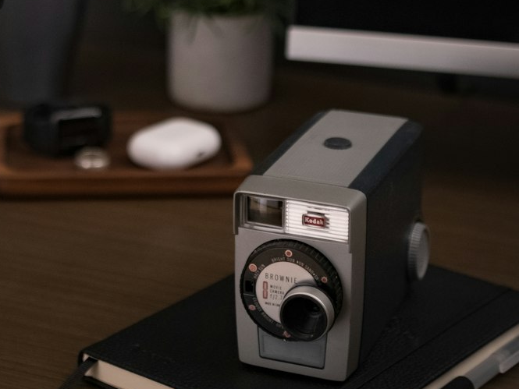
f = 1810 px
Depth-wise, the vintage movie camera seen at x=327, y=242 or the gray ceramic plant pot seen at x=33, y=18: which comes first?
The vintage movie camera
